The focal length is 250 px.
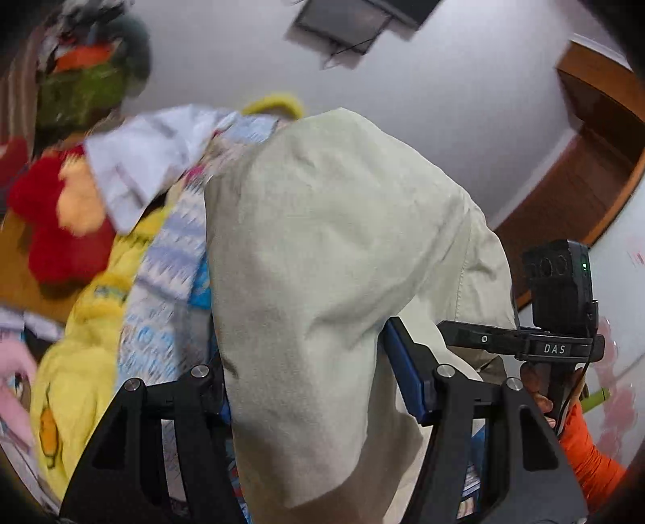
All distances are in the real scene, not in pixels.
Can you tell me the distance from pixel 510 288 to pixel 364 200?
180mm

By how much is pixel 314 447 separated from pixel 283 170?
4.38 inches

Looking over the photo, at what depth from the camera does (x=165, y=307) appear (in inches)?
10.67

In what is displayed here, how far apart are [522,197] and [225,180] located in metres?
2.675

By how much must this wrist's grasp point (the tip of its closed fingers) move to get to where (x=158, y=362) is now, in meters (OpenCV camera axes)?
(-0.186, 0.082, 0.087)

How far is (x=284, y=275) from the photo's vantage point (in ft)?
0.284

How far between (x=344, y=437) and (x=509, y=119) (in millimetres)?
2160

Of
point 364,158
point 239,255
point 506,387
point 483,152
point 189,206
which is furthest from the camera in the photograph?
point 483,152

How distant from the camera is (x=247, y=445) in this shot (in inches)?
2.87

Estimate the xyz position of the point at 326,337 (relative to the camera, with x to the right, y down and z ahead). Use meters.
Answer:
(0.001, 0.028, 0.086)

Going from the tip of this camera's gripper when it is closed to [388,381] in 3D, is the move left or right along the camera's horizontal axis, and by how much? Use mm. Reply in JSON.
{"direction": "right", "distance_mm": 29}

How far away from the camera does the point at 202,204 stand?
41.3 centimetres

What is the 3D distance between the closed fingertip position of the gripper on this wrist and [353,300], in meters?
0.045

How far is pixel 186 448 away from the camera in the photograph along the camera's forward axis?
41 millimetres

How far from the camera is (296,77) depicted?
3.568 ft

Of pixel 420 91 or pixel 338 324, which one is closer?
pixel 338 324

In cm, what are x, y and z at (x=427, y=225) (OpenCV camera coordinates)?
(5.6, -1.8, 12.3)

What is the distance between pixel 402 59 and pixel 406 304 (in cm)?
153.2

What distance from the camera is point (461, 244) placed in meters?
0.152

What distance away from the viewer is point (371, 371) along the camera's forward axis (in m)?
0.095

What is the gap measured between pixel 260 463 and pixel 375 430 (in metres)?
0.051

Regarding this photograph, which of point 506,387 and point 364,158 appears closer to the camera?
point 506,387

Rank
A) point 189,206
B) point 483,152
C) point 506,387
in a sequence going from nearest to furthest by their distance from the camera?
point 506,387
point 189,206
point 483,152

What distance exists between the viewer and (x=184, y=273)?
0.317 metres

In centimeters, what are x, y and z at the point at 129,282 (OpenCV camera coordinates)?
(-25.3, 2.9, 25.0)

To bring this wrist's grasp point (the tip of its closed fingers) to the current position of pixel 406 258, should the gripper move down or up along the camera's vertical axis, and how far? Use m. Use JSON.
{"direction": "up", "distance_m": 0.036}
